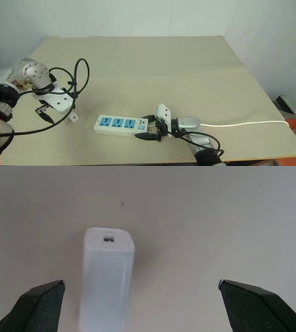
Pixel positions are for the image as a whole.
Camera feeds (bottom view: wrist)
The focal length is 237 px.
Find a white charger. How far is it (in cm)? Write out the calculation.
Location: (105, 282)
Opposite edges: (82, 283), (129, 286)
Size in pixels = √((129 − 82)² + (286 − 283)²) = 47 px
True size ≈ 2.2 cm
Distance = focal length × true size / size in pixels = 237 × 2.2 / 47 = 11.1 cm
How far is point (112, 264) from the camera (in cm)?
10.5
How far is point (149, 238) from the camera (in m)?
0.13
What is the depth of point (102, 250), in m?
0.10
